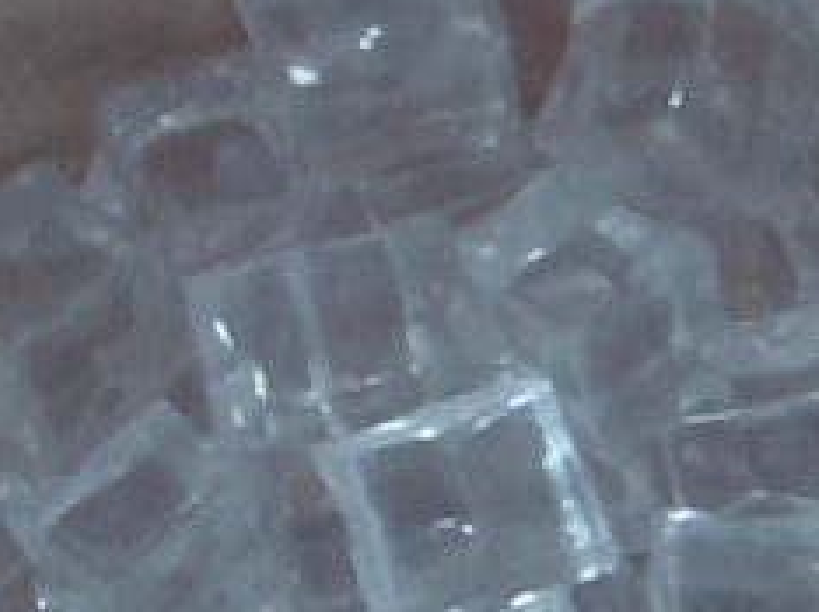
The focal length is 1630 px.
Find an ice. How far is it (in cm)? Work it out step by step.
Location: (467, 494)
Opposite edges: (355, 551), (580, 464)
Apparent size = √((580 - 355)² + (551 - 464)²) = 241 px
Actual size ≈ 2.5 cm
Distance from the camera = focal length × actual size / apparent size = 1630 × 2.5 / 241 = 16.9 cm
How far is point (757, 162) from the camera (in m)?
0.169
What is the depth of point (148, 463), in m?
0.173
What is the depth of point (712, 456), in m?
0.169
